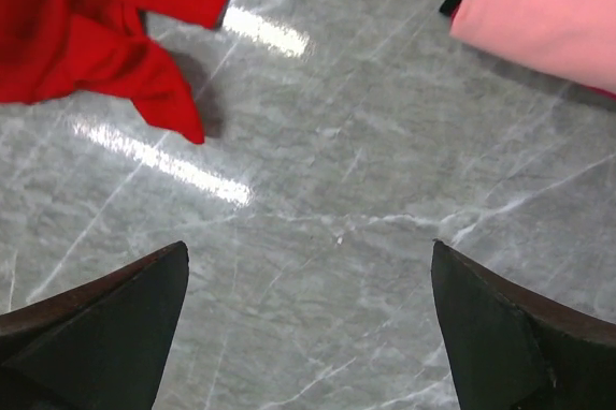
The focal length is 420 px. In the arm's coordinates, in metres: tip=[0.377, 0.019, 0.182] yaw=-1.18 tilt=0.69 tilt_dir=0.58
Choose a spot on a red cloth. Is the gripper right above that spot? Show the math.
Red cloth: pixel (57, 30)
Where the gripper would land: (352, 180)
Gap right in the image ≈ -0.211 m
Gap up in the image ≈ 0.107 m
Image right, in the arm's axes = (cos(yaw), sin(yaw)) = (cos(-1.18), sin(-1.18)) = (0.381, -0.925)
Image up, in the arm's axes = (-sin(yaw), cos(yaw)) = (0.925, 0.381)
Move = gap right × image right + gap up × image up = -0.211 × (0.381, -0.925) + 0.107 × (0.925, 0.381) = (0.019, 0.236) m
Target = tip + move = (0.377, 0.019) + (0.019, 0.236) = (0.396, 0.255) m
Length of the move = √(0.019² + 0.236²) = 0.237 m
Lined up (within 0.02 m)? 0.237 ≥ 0.02, so no
